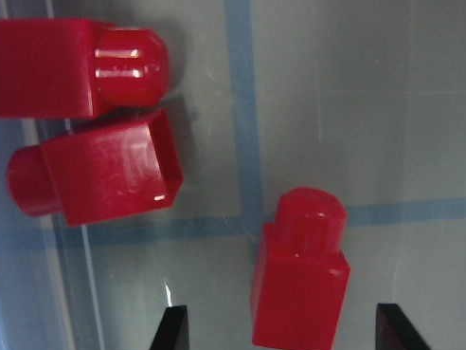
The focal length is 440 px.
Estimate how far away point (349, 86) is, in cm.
17.9
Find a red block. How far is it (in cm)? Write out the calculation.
Position in the image: (302, 269)
Edge pixels: (286, 349), (318, 190)
Size in pixels = √((318 − 286)² + (349 − 190)²) = 162 px
Actual size ≈ 6.0 cm
Depth = focal length × actual size ÷ size in pixels = 440 × 6.0 ÷ 162 = 16.3 cm
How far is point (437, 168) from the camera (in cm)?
18.9
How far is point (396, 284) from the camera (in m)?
0.20
